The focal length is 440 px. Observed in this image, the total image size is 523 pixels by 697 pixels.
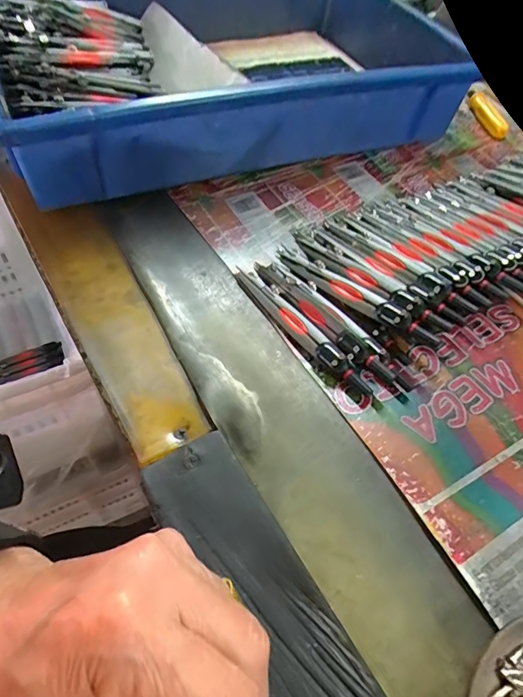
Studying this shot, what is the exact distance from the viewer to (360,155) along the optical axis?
42.7cm

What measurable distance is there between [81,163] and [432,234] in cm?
26.5

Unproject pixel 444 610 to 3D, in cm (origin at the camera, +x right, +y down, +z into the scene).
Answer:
(8.6, 12.4, 20.8)

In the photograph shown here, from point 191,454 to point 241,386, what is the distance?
0.053 metres

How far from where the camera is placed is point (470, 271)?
1.002ft

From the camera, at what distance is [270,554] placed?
20.5 centimetres

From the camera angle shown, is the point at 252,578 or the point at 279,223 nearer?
the point at 252,578

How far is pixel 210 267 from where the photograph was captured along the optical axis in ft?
1.063

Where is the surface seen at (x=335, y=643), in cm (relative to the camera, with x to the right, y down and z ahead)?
(3.2, 12.8, 18.8)

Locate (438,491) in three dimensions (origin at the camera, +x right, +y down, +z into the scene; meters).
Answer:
(0.096, 0.078, 0.240)

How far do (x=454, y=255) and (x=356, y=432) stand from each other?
0.512 feet

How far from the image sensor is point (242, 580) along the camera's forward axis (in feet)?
0.657

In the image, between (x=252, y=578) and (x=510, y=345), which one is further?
(x=510, y=345)

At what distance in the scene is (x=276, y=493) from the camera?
0.232 meters

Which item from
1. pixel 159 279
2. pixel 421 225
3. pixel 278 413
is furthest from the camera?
pixel 421 225

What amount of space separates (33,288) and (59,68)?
1.334ft

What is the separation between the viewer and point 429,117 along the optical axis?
425mm

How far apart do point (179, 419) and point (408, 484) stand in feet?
0.432

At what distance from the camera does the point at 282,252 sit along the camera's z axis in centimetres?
33.4

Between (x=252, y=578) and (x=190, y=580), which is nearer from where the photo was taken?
(x=190, y=580)

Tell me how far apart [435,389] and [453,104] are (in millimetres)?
300

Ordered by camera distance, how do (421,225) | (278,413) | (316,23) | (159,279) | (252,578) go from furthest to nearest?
(316,23) > (421,225) > (159,279) > (278,413) > (252,578)

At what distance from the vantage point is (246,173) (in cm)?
39.1
